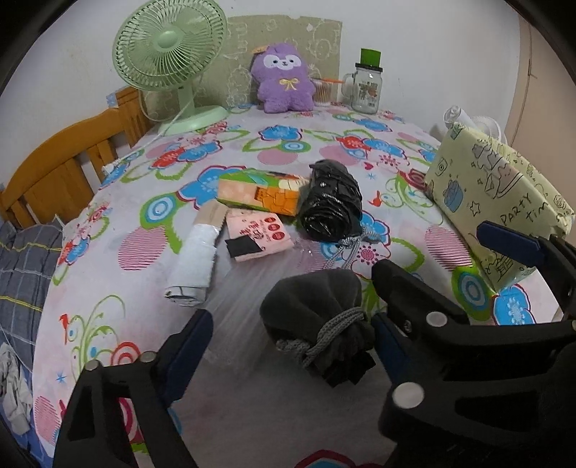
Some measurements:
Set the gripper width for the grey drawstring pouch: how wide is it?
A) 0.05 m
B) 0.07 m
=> A
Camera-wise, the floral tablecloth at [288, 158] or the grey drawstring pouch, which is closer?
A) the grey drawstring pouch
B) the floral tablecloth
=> A
